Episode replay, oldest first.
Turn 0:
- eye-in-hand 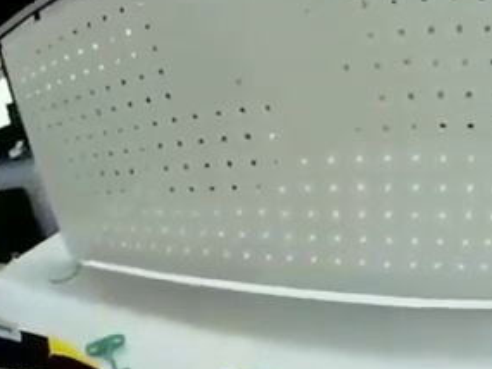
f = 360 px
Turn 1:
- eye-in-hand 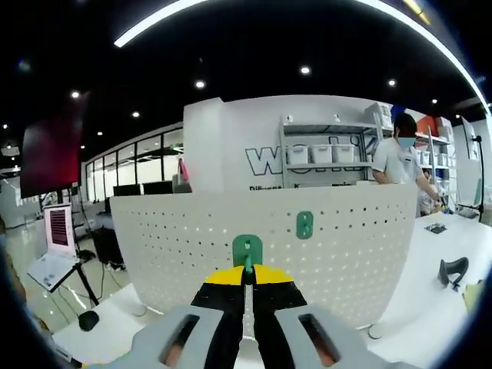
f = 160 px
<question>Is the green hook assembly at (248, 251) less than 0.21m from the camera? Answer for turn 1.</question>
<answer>Yep.</answer>
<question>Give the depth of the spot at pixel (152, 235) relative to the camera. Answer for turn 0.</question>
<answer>0.444m.</answer>
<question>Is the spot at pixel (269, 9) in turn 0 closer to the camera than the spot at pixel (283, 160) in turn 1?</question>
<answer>Yep.</answer>
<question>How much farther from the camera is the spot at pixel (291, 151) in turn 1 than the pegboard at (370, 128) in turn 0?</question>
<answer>1.751m.</answer>
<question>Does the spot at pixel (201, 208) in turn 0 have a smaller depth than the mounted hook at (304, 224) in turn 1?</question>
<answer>Nope.</answer>
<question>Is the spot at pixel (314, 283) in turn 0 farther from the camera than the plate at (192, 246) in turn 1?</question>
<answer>Yep.</answer>
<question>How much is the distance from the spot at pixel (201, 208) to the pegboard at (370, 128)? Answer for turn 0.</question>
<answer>0.200m.</answer>
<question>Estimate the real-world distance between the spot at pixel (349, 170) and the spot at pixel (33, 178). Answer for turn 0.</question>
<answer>2.446m.</answer>
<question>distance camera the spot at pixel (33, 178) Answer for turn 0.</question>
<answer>2.216m.</answer>
